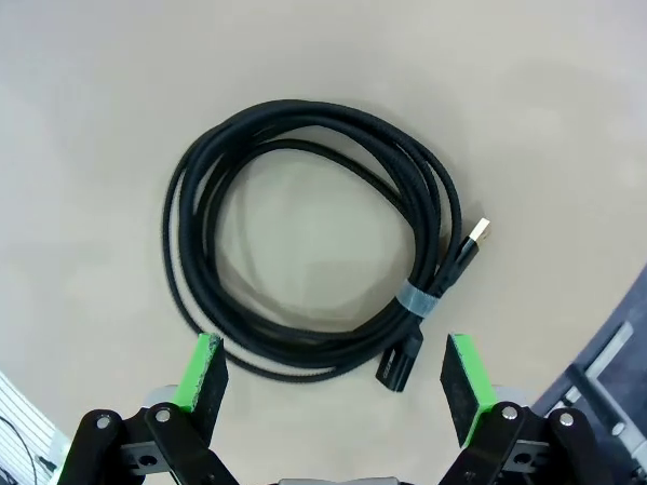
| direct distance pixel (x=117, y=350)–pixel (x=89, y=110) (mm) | 149 |
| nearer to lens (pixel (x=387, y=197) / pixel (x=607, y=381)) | pixel (x=387, y=197) |
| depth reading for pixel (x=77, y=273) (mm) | 211 |
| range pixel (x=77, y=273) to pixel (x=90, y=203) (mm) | 47 |
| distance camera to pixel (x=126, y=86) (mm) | 184 |
